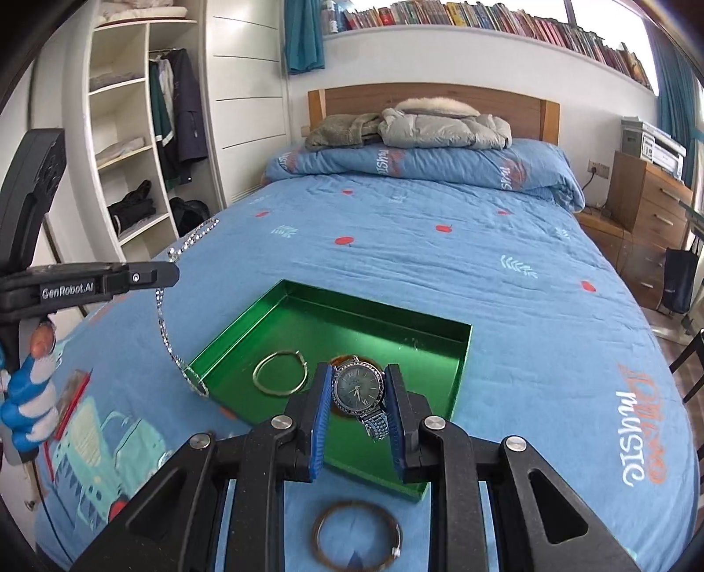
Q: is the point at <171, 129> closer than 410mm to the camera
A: No
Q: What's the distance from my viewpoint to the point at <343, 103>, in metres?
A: Approximately 1.385m
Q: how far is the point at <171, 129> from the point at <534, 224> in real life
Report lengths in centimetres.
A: Approximately 163.8cm
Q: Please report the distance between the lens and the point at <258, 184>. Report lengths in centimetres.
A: Approximately 154.3cm
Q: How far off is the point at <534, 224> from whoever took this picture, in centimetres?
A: Approximately 69.8cm
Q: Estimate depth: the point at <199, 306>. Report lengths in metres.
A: Approximately 0.439m
